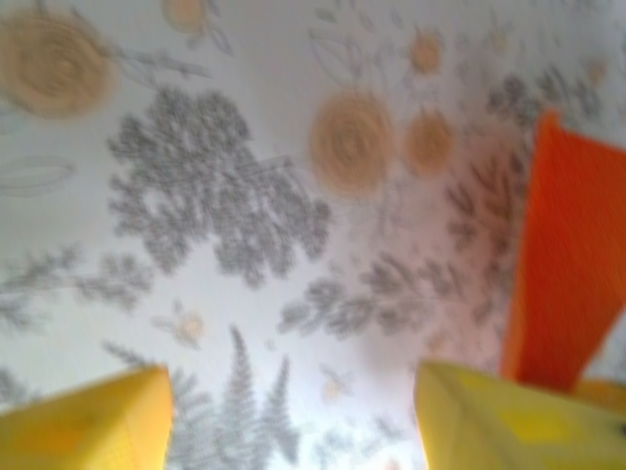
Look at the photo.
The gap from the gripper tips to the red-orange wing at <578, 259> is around 5 inches.
